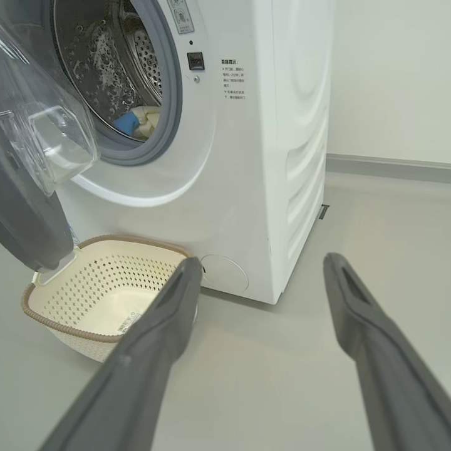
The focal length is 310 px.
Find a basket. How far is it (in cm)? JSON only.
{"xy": [93, 299], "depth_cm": 68.3}
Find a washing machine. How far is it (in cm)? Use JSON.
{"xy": [173, 86], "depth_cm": 43.5}
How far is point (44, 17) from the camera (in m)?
0.49
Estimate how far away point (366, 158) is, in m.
1.06
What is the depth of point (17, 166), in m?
0.30
